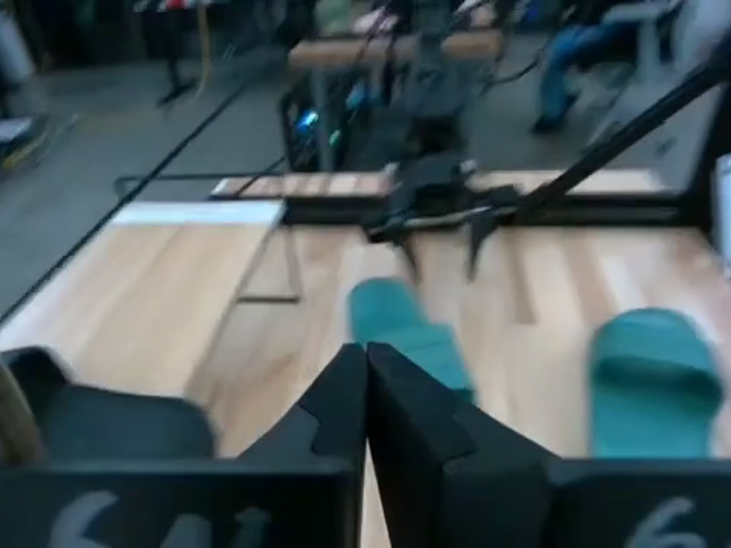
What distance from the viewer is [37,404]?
292mm

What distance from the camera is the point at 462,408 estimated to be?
7.3 cm

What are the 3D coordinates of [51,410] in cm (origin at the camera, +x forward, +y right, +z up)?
(29.5, -20.1, -8.7)

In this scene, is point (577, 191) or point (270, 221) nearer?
point (270, 221)

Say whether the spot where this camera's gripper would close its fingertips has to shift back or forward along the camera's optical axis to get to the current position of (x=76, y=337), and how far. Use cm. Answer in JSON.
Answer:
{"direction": "forward", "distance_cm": 28.0}

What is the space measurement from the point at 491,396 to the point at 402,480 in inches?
18.34

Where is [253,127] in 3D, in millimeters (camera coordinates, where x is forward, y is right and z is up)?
(3838, -890, 1160)

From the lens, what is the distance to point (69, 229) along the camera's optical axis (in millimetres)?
2637

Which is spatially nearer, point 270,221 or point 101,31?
point 270,221

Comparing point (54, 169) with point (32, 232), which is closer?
point (32, 232)

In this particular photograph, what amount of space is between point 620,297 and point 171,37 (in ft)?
16.597

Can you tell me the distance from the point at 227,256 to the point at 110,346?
140mm

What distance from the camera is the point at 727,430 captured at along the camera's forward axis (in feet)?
1.553

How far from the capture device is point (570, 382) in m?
0.524

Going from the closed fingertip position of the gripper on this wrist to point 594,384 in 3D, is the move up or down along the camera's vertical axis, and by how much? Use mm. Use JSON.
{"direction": "down", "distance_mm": 84}

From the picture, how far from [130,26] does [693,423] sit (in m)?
5.741

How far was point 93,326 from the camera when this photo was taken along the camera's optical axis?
40.0cm

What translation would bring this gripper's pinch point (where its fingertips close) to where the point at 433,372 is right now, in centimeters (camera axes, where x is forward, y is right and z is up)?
(35.5, 6.1, -7.1)

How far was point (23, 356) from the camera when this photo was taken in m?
0.287

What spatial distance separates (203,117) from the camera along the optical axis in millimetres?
4110

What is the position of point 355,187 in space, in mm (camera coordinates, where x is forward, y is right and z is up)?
(903, -20, 156)

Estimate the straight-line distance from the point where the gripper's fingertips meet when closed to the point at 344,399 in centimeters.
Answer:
3.5

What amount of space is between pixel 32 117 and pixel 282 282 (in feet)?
14.841

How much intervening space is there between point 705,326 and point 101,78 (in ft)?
19.768

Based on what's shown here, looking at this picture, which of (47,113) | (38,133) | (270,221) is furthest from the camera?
(47,113)

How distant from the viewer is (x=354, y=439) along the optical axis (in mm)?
64

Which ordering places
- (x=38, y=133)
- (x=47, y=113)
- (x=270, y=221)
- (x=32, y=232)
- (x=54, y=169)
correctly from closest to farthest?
(x=270, y=221)
(x=32, y=232)
(x=54, y=169)
(x=38, y=133)
(x=47, y=113)
